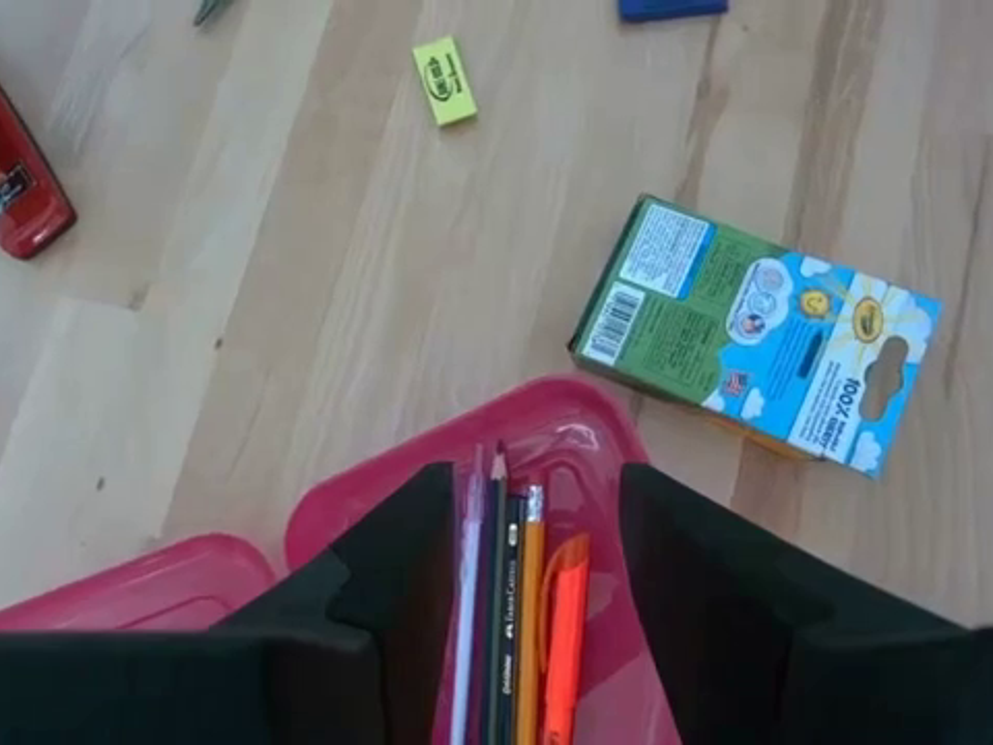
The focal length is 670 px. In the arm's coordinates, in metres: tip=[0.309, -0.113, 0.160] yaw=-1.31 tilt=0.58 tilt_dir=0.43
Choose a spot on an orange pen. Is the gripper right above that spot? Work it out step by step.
Orange pen: pixel (567, 565)
Spot straight below the gripper: (550, 516)
Gap right in the picture ≈ 0.007 m
Gap up in the picture ≈ -0.018 m
Picture right, in the arm's axes = (cos(yaw), sin(yaw)) = (cos(-1.31), sin(-1.31)) = (0.258, -0.966)
Picture up, in the arm's axes = (-sin(yaw), cos(yaw)) = (0.966, 0.258)
Move = gap right × picture right + gap up × picture up = 0.007 × (0.258, -0.966) + (-0.018) × (0.966, 0.258) = (-0.016, -0.011) m
Goal = tip + move = (0.309, -0.113) + (-0.016, -0.011) = (0.293, -0.124) m
Distance to move = √((-0.016)² + (-0.011)²) = 0.019 m
Lined up (within 0.02 m)? 0.019 < 0.02, so yes
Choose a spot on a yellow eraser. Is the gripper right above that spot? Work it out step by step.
Yellow eraser: pixel (439, 63)
Spot straight below the gripper: (550, 516)
Gap right in the picture ≈ -0.046 m
Gap up in the picture ≈ 0.210 m
Picture right, in the arm's axes = (cos(yaw), sin(yaw)) = (cos(-1.31), sin(-1.31)) = (0.258, -0.966)
Picture up, in the arm's axes = (-sin(yaw), cos(yaw)) = (0.966, 0.258)
Move = gap right × picture right + gap up × picture up = -0.046 × (0.258, -0.966) + 0.210 × (0.966, 0.258) = (0.191, 0.099) m
Goal = tip + move = (0.309, -0.113) + (0.191, 0.099) = (0.500, -0.014) m
Distance to move = √(0.191² + 0.099²) = 0.215 m
Lined up (within 0.02 m)? 0.215 ≥ 0.02, so no
